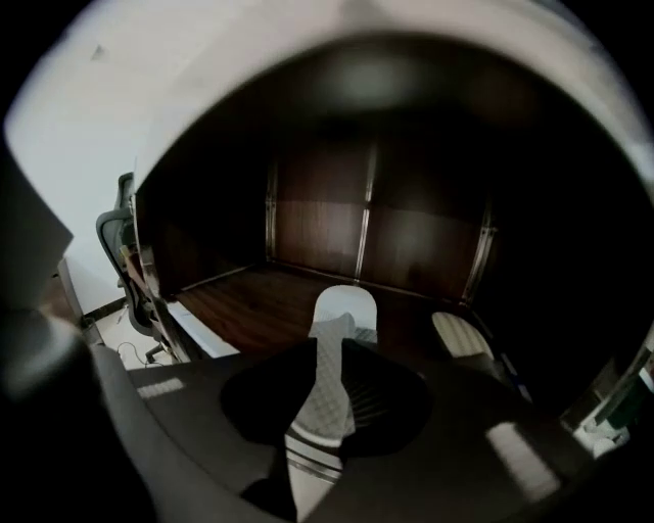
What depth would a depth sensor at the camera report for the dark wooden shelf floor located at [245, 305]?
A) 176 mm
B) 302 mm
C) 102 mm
B) 302 mm
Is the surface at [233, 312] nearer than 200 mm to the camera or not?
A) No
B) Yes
A) No
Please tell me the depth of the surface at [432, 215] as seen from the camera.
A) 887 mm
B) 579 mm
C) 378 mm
C) 378 mm
